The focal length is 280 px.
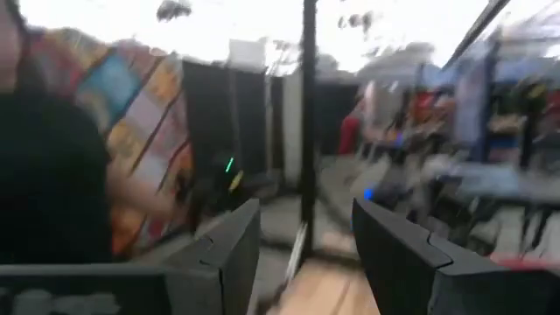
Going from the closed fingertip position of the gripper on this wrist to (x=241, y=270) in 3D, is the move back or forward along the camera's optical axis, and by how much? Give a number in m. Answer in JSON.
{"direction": "back", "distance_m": 0.036}

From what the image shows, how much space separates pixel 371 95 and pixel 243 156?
2133 mm

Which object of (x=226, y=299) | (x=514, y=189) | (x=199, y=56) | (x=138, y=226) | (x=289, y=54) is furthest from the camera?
(x=289, y=54)

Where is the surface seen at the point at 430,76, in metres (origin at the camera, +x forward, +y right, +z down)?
(3.830, 2.029, -1.119)

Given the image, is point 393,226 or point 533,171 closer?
point 393,226

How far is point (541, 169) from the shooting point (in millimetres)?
1282

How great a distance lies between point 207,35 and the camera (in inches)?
111.04

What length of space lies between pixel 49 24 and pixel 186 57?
1.06 m

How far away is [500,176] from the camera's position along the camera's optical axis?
1.18m

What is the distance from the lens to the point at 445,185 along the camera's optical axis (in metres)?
0.60

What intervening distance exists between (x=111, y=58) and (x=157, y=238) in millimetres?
1426

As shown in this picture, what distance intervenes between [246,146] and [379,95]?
212.1cm

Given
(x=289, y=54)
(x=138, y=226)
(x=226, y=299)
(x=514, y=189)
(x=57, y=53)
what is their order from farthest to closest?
(x=289, y=54)
(x=138, y=226)
(x=57, y=53)
(x=514, y=189)
(x=226, y=299)

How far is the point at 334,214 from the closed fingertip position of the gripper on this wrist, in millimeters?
738

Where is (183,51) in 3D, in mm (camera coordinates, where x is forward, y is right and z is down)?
(2570, -886, -980)

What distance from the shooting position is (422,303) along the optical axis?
0.209ft

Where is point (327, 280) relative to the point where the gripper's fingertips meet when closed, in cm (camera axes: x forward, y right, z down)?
(63.8, 11.4, 30.3)

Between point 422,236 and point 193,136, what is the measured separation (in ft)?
8.97

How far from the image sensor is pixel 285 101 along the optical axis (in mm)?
4206

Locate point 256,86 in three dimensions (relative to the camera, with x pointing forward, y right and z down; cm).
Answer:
(358.9, -30.2, -91.9)

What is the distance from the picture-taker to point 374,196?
1172mm

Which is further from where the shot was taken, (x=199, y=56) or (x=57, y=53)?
(x=199, y=56)

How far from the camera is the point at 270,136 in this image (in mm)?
3984

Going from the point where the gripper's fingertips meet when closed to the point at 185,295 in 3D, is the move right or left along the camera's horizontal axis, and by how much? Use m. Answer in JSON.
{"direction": "left", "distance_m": 0.024}

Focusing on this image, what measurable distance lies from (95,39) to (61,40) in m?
0.21

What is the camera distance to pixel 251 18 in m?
3.25
